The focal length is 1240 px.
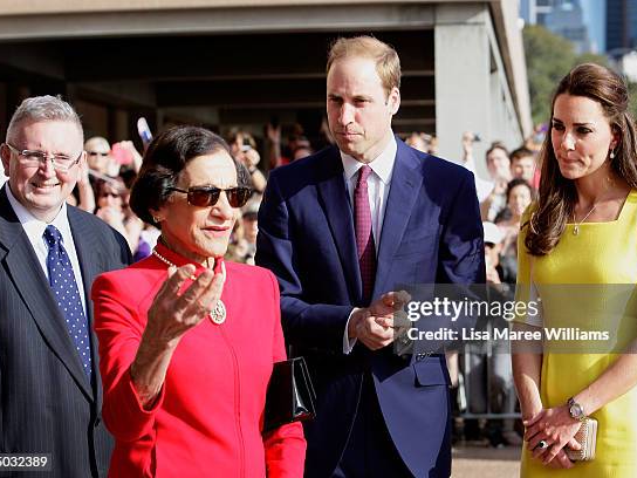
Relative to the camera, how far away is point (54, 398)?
13.7 feet

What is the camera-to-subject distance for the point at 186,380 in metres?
3.17

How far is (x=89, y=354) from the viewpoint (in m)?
4.32

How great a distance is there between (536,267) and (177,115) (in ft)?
95.8

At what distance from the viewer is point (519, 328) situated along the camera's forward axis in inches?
164

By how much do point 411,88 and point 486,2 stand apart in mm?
13631

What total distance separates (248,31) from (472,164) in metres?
4.52

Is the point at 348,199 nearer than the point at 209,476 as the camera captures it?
No

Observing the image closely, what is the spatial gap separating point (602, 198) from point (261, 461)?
61.3 inches

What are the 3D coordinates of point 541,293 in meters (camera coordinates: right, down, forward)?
(0.74, 0.18, 4.08)

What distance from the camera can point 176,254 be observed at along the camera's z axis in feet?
10.9

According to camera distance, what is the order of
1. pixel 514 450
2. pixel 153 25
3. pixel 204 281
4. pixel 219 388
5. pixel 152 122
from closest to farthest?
pixel 204 281 < pixel 219 388 < pixel 514 450 < pixel 153 25 < pixel 152 122

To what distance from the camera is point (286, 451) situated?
11.0 feet

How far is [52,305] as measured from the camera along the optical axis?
4.24 m

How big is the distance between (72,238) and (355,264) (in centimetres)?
108

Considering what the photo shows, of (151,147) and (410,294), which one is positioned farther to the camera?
(410,294)

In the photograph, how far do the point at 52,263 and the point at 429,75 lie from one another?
2397 cm

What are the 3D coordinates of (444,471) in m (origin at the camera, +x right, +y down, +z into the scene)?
(0.42, 0.78, 4.16)

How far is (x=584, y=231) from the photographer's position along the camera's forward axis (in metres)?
4.06

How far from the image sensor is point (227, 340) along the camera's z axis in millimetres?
3272

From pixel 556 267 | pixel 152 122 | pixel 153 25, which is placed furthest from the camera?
pixel 152 122

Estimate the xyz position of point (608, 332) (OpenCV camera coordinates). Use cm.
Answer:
(93, 30, 398)

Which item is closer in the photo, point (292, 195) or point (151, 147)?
point (151, 147)
